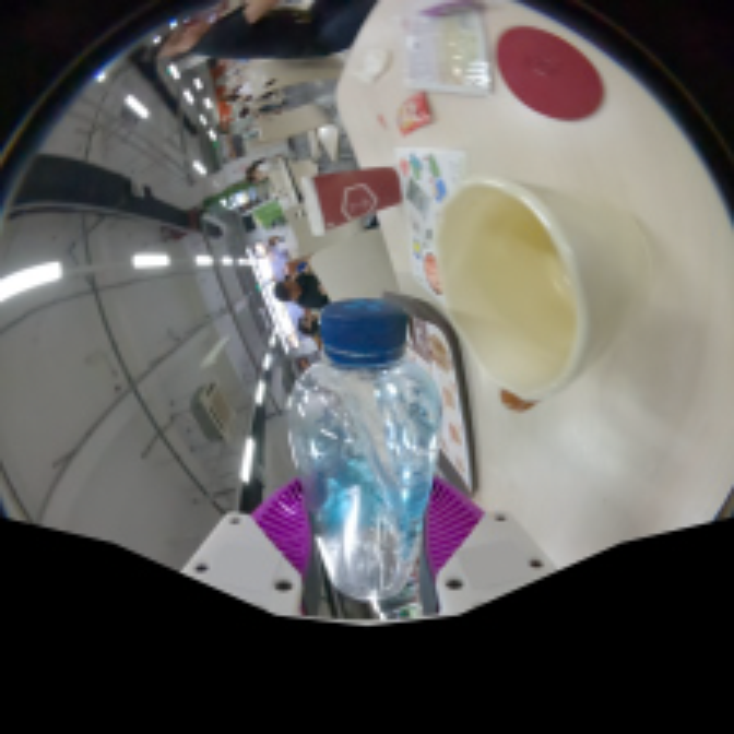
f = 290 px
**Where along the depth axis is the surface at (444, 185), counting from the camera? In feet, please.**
The surface at (444, 185) sits about 0.8 ft away.

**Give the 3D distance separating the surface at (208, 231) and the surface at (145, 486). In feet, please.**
approx 20.1 ft

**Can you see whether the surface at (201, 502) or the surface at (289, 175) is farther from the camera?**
the surface at (201, 502)

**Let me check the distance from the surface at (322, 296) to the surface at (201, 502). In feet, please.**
It's about 12.2 ft.

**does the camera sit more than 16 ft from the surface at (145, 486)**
No.

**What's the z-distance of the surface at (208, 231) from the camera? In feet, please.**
The depth is 19.2 ft.

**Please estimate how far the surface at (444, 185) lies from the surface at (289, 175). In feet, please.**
It's about 6.4 ft.

